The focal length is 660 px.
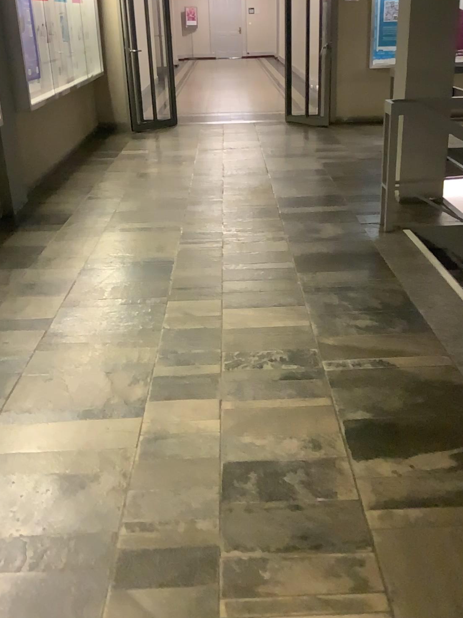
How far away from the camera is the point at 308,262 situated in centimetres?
417

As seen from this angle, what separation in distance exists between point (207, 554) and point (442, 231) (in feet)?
11.0

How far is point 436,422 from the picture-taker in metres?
2.54

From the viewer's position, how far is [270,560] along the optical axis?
1.94 meters

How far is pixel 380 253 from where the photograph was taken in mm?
4315

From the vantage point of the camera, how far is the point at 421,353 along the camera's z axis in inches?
120

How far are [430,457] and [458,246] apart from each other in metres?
2.66

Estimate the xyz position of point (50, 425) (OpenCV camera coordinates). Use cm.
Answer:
(-70, 45, 262)

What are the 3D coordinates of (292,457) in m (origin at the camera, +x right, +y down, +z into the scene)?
(0.22, 0.52, 2.38)

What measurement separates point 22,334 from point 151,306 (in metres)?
0.67

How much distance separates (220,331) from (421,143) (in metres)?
2.32

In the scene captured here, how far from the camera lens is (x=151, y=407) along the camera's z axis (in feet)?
8.89

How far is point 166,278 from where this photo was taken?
3.99 metres

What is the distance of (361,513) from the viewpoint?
2.10 metres

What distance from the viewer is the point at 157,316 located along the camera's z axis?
11.5 feet

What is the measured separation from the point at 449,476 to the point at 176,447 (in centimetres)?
96

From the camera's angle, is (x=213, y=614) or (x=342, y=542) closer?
(x=213, y=614)

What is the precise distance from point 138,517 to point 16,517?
15.2 inches

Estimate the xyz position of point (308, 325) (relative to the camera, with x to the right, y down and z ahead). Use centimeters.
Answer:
(39, 8, 336)
